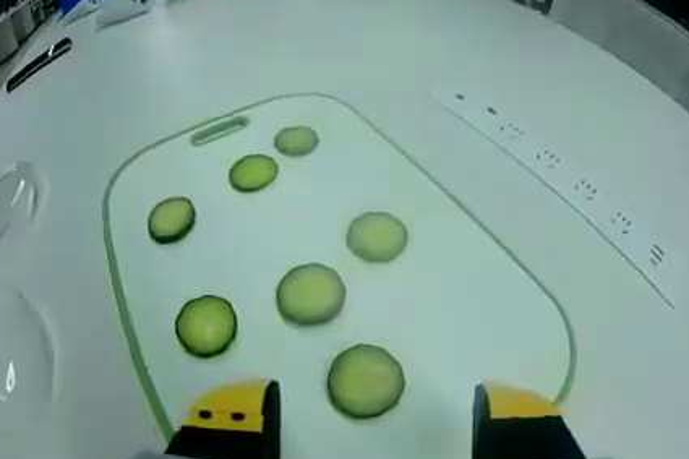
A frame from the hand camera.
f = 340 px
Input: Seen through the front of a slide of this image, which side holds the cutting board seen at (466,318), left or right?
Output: right
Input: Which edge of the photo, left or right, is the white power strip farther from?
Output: left
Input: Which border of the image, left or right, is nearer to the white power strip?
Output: right
